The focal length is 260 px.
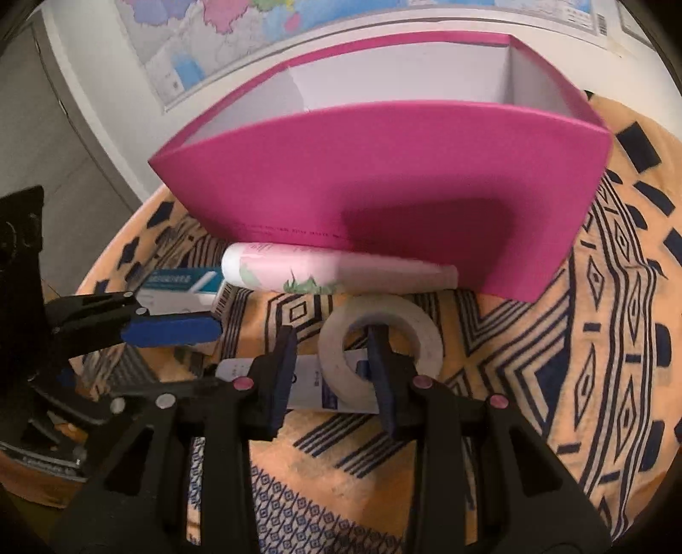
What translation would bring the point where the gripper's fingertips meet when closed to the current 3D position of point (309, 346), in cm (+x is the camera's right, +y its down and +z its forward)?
(-1.3, 0.8, 1.5)

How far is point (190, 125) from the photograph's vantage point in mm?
202

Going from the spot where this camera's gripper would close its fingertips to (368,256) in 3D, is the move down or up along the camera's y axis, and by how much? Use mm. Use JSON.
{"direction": "up", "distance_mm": 42}

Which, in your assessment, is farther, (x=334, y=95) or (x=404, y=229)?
(x=334, y=95)

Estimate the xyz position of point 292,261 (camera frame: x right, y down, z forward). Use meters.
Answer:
(-0.021, -0.003, 0.146)

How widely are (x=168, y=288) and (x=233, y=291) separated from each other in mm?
66

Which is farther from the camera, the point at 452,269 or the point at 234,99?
the point at 234,99

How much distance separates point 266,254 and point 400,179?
92 millimetres

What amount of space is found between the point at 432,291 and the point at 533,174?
9.0cm

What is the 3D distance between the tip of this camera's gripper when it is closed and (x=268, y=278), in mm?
55

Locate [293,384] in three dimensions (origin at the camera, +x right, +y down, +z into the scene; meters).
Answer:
(-0.018, 0.056, 0.116)

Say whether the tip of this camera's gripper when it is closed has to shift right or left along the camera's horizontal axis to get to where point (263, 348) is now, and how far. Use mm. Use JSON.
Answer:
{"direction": "left", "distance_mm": 42}

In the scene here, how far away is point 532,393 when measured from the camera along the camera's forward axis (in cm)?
8.6

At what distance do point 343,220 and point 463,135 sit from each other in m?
0.077

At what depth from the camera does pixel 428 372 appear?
108 mm

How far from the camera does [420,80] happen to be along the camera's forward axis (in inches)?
9.09

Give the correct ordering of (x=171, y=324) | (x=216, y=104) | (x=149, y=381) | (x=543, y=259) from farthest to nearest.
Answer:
(x=216, y=104), (x=149, y=381), (x=171, y=324), (x=543, y=259)

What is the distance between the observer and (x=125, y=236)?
0.360 m

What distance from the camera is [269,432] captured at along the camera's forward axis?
64 mm

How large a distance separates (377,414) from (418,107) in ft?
0.413

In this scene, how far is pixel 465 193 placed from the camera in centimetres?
8.4

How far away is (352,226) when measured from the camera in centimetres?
13.4

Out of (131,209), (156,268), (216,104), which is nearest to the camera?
(216,104)

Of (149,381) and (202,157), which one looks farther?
(149,381)

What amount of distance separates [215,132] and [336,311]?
0.736ft

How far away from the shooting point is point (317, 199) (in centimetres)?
12.7

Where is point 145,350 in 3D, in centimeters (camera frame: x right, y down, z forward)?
(-16.3, 7.3, 18.1)
